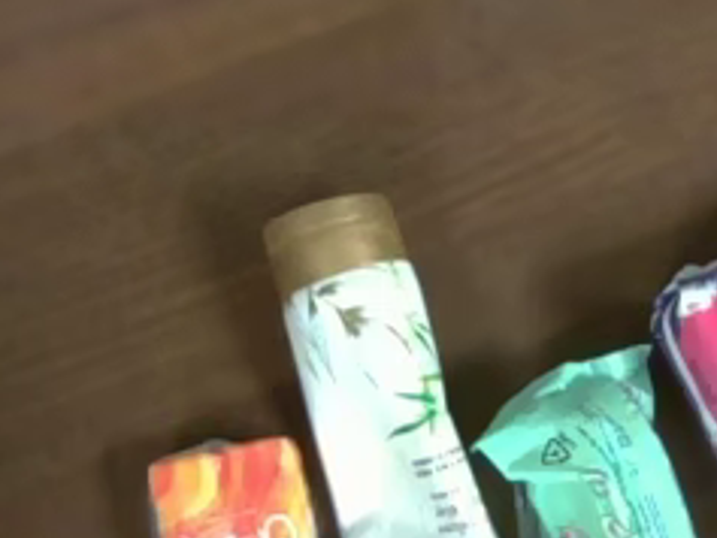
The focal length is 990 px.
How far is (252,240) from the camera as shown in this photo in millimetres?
392

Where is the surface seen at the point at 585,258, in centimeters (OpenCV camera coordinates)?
(9.1, -0.4, 38.5)

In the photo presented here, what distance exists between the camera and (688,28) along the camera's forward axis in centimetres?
41.1

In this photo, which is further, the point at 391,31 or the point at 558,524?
the point at 391,31

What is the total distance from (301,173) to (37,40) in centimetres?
12.4

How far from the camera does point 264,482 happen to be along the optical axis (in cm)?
34.3

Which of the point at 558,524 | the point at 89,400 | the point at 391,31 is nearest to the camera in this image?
the point at 558,524

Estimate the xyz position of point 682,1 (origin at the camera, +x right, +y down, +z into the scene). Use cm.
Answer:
(14.0, -11.6, 41.4)

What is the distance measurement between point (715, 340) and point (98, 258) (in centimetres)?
23.4

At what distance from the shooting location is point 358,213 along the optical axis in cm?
34.4

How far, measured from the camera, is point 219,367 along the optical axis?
0.379m

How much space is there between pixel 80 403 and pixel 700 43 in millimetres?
291

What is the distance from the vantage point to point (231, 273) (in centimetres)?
38.9

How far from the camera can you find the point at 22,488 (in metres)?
0.370

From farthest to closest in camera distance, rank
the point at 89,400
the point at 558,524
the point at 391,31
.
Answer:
the point at 391,31, the point at 89,400, the point at 558,524

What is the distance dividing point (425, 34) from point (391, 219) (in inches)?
3.98

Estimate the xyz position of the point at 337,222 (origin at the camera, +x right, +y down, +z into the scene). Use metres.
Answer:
(-0.006, -0.016, 0.342)

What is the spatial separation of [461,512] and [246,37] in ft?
0.708

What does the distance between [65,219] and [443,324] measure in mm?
154

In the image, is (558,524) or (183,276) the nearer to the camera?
(558,524)

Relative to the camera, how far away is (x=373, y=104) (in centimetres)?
40.6

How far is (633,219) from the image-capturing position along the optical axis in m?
0.389
